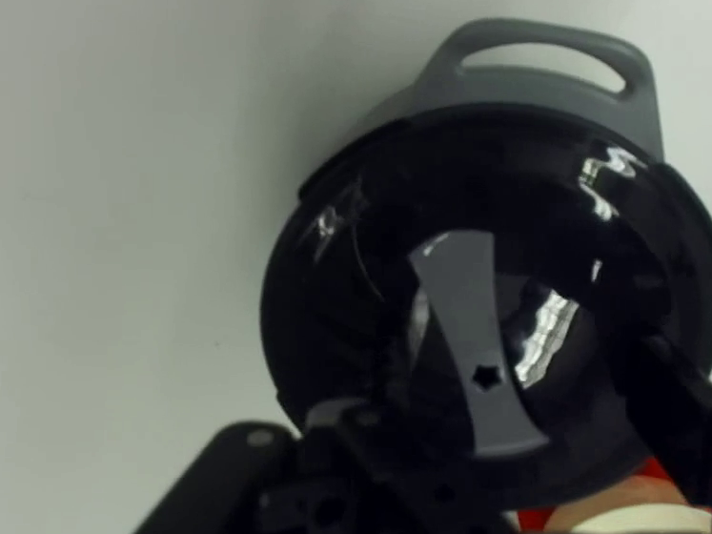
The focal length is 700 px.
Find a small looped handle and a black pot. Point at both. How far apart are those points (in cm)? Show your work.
Small looped handle: pixel (451, 85), depth: about 14.8 cm
Black pot: pixel (501, 240), depth: about 14.7 cm
Offset across the image: about 3.5 cm
Depth offset = 14.8 - 14.7 = 0.1 cm
Straight-line distance = sqrt(offset across the image^2 + depth offset^2) = sqrt(3.5^2 + 0.1^2) = 3.5 cm
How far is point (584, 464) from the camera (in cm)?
17.8
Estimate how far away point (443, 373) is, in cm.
15.4
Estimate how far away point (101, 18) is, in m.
0.232
